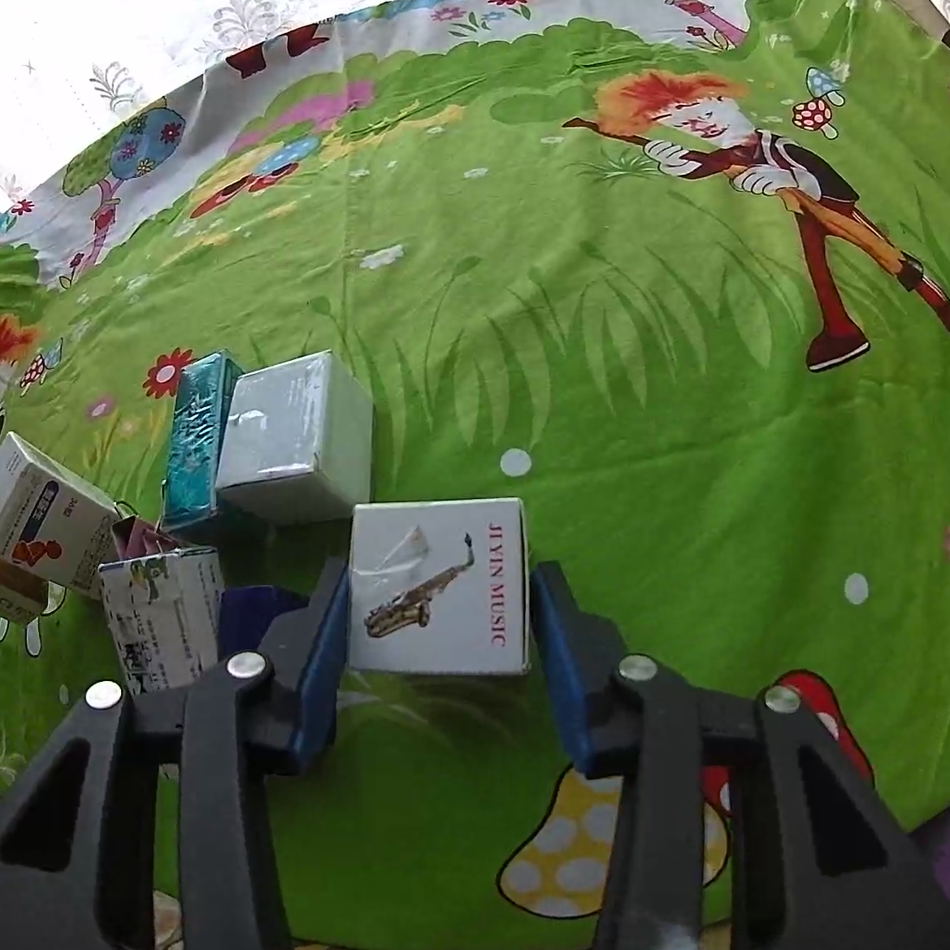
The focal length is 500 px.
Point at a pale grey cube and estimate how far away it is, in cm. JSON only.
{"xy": [296, 440], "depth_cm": 14.3}
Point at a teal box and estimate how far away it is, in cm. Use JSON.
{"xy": [201, 440], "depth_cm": 16.0}
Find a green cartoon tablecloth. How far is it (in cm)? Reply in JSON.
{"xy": [600, 301], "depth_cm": 18.1}
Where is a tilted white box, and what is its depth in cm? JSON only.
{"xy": [38, 517], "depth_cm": 14.0}
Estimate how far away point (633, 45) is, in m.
0.28
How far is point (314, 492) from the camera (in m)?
0.14
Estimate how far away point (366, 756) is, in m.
0.13
